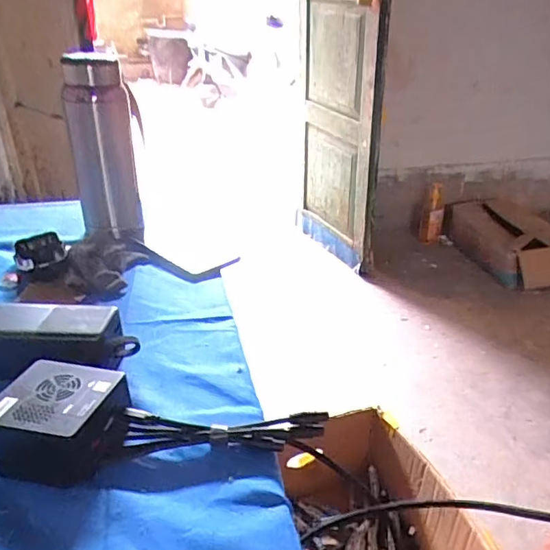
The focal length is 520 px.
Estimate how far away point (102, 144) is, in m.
0.67
